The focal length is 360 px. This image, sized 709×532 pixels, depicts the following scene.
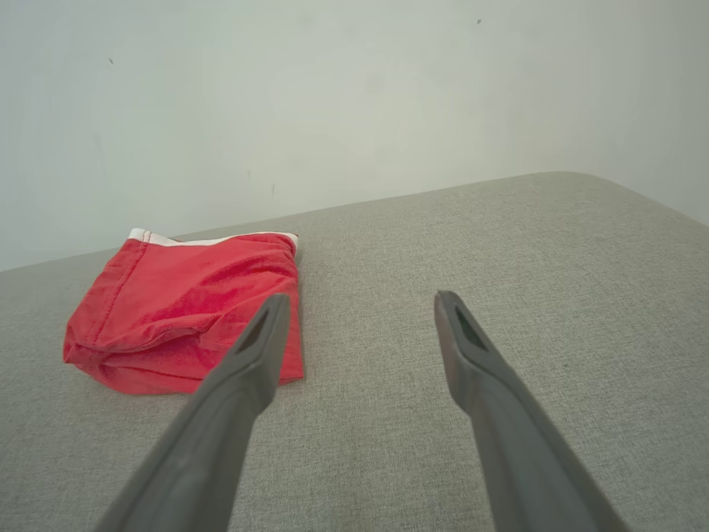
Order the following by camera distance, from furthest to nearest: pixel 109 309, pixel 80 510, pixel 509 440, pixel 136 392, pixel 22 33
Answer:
1. pixel 22 33
2. pixel 109 309
3. pixel 136 392
4. pixel 80 510
5. pixel 509 440

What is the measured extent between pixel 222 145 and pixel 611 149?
69.7cm

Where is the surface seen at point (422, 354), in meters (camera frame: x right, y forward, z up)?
(0.046, 0.237, -0.059)

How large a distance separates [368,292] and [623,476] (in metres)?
0.201

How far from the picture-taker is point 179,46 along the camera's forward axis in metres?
0.588

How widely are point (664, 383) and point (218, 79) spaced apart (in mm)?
681

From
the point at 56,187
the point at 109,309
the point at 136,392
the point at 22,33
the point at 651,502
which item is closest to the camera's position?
the point at 651,502

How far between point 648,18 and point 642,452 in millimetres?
708

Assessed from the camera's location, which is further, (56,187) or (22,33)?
(56,187)

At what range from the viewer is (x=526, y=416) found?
0.215 feet

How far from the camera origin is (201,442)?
2.52 inches

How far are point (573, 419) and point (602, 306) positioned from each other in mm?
100

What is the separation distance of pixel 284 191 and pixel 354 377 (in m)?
0.517

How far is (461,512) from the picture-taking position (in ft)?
0.526

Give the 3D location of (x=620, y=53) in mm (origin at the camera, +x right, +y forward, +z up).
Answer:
(438, 581, 351)

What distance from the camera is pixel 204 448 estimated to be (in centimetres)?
6.4

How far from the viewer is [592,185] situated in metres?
0.446

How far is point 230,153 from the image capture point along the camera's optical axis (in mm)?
656

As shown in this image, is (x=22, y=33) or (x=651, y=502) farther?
(x=22, y=33)

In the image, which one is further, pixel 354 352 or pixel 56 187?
pixel 56 187

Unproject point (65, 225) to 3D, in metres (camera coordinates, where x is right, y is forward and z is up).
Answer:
(-0.552, 0.713, 0.076)

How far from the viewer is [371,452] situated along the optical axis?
0.191 m

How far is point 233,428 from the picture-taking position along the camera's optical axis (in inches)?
2.80
